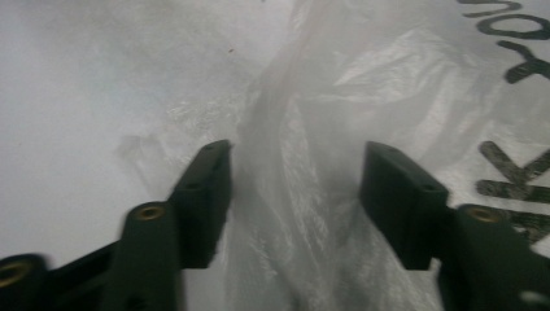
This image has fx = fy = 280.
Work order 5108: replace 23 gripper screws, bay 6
Input: Tell me whether the bag at [292, 130] is closer to the camera than point [217, 35].
Output: yes
Input: please estimate depth for point [467, 43]
Output: 5.4 in
Input: In terms of depth, which comes first from the camera: point [458, 56] or point [91, 242]?
Output: point [91, 242]
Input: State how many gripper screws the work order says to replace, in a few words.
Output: 23 gripper screws
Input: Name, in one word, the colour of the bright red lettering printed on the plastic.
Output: Black
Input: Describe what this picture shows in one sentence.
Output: Two dark gripper fingers are poised over a crinkled, translucent plastic bag with dark lettering, lying on a plain whitish surface.
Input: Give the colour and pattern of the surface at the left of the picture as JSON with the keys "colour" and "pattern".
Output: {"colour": "whitish grey", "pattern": "plain"}
